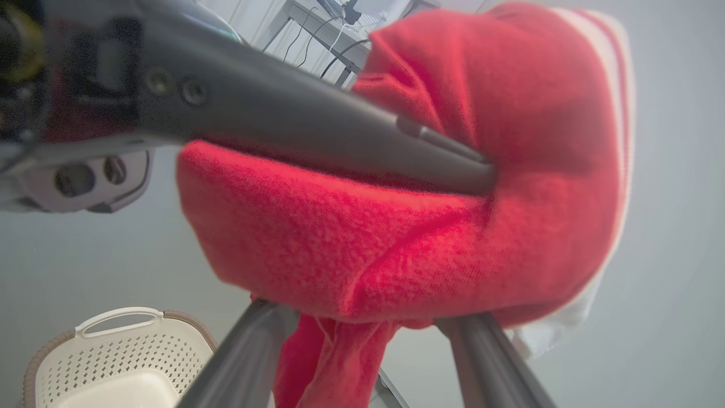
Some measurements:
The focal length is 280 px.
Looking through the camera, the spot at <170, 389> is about 45.7 centimetres away.
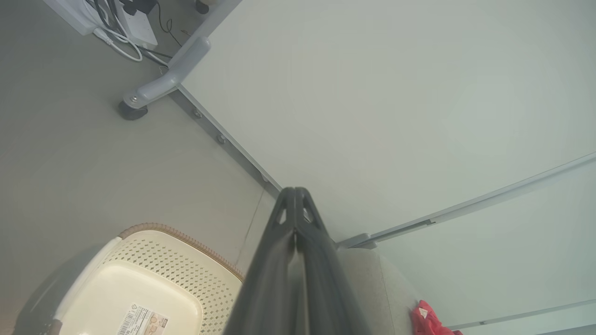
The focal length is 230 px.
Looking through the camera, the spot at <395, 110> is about 63.7 centimetres away.
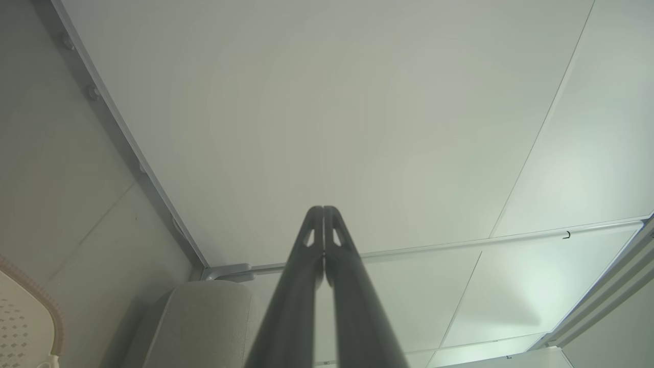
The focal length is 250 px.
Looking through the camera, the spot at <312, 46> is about 51.7 centimetres away.
